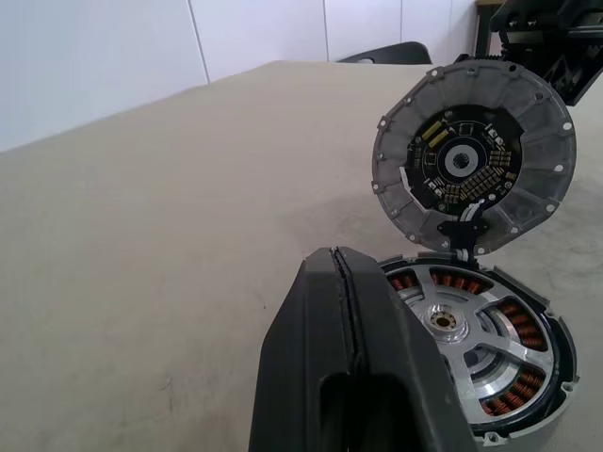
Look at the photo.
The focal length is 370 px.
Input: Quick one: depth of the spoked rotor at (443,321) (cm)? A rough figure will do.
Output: 15 cm
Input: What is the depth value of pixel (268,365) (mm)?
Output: 63 mm
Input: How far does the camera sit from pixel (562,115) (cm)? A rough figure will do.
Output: 15 cm
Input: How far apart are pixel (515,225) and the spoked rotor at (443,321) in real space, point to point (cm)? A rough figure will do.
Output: 6 cm
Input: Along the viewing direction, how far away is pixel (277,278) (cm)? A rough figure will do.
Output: 22 cm
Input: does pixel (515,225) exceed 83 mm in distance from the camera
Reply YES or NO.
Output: YES
